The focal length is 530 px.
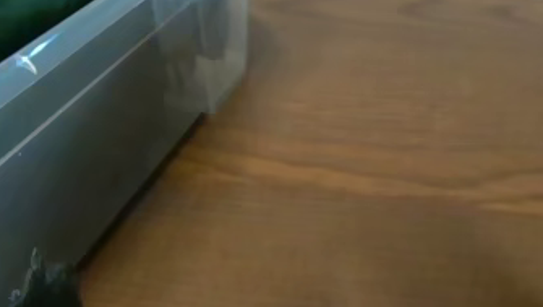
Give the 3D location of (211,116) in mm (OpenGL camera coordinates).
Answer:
(-43, 28, -398)

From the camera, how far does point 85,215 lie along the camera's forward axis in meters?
0.290

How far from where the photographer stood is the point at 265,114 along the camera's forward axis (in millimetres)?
393

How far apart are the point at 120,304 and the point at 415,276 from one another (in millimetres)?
153

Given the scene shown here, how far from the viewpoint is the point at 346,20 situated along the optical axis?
494 millimetres

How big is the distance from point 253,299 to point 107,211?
9.7 centimetres

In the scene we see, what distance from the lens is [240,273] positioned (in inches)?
11.51

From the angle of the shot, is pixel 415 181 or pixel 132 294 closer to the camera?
pixel 132 294

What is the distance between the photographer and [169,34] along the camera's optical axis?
307mm

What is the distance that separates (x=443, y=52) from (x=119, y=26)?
0.947 feet

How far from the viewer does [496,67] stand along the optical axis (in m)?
0.419

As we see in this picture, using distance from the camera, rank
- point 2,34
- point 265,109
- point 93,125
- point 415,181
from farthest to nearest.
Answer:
point 265,109, point 415,181, point 93,125, point 2,34

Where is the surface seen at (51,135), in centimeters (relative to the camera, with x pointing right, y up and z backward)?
(-9.5, 0.8, -24.4)

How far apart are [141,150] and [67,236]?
0.067m

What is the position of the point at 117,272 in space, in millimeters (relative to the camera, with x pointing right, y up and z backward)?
(-81, -63, -300)

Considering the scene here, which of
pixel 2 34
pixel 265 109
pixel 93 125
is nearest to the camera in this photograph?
pixel 2 34

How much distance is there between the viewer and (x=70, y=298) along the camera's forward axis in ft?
0.334

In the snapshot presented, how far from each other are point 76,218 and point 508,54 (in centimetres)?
35.8

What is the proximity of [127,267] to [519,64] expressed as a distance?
0.340 m

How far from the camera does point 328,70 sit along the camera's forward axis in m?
0.433

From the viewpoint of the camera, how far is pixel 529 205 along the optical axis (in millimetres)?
308

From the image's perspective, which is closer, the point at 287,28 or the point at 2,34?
the point at 2,34

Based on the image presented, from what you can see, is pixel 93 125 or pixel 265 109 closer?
pixel 93 125
